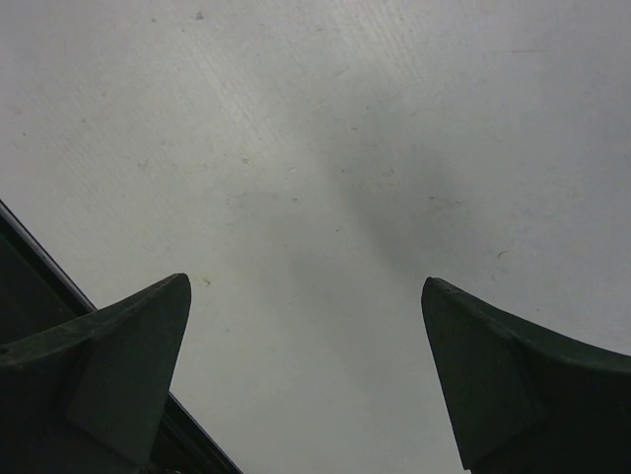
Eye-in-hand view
The point at <204, 452> nearer to the lens than the point at <578, 108>?
No.

I want to know how far the point at <125, 271> is from the camera. In centimeters, please.
31.9 cm.

Checking: how far is the point at <398, 214> from my camera right now (centimeters)?
27.3 cm.

Taking depth into account, what's the distance between the point at <512, 383> and the point at <212, 336> (centimeters)?
28.5 cm.

Find the distance between the point at <428, 106> and the camera. In centimeters, please.
24.5 cm.

